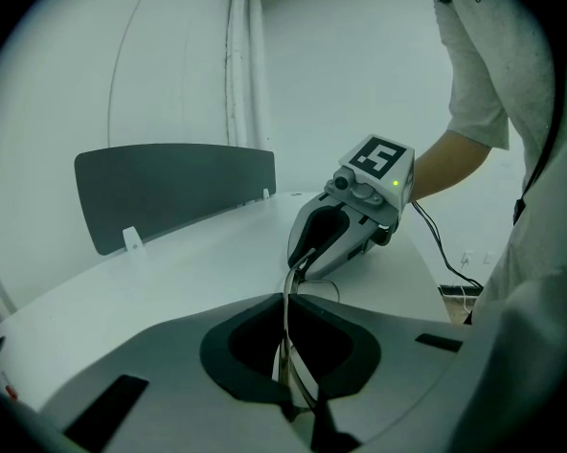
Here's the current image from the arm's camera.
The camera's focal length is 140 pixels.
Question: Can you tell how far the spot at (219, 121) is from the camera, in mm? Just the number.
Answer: 585

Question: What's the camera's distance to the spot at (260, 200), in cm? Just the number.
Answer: 75.8

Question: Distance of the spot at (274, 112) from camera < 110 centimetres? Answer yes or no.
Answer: yes

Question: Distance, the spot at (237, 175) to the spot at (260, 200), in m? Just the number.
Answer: 0.208

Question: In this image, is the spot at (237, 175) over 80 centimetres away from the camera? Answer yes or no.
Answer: no

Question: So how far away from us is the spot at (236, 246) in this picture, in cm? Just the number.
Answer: 28.9

